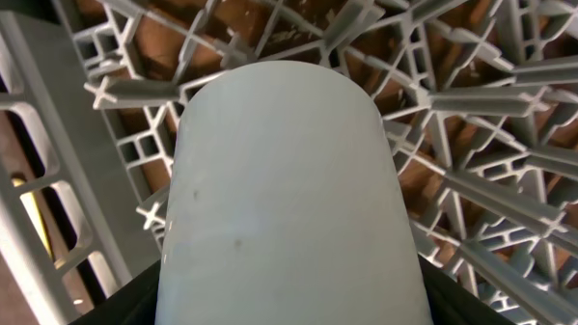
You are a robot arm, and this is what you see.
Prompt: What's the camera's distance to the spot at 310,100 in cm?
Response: 7.8 cm

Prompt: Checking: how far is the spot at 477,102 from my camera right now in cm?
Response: 14.8 cm

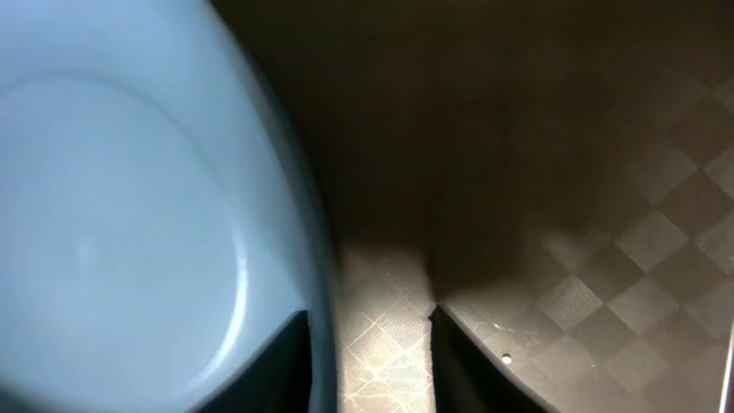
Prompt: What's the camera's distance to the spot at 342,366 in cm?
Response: 11.6 cm

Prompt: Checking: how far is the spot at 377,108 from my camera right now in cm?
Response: 9.9 cm

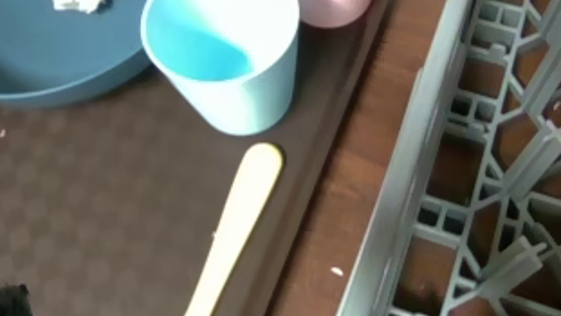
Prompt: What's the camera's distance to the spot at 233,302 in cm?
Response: 31.2 cm

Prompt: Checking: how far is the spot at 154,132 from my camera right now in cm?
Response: 35.7 cm

